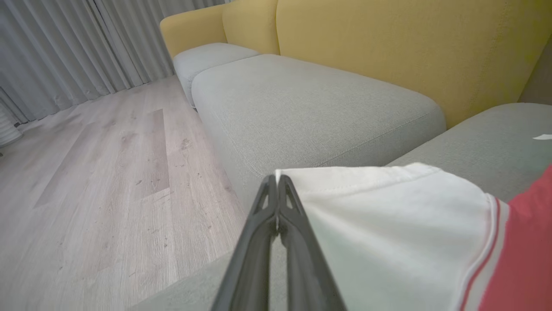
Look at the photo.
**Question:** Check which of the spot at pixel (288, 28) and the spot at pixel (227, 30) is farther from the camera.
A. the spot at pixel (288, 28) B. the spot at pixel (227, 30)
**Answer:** B

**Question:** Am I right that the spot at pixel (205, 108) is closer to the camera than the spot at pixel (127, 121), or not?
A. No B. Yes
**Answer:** B

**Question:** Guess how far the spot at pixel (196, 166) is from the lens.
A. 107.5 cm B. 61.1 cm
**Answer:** A

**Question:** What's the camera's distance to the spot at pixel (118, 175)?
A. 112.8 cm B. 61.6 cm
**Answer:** A

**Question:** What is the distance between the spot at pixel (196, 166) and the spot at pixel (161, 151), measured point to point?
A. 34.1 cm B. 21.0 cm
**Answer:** A

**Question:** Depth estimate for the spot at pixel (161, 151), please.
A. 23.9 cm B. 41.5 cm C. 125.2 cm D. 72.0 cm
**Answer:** C

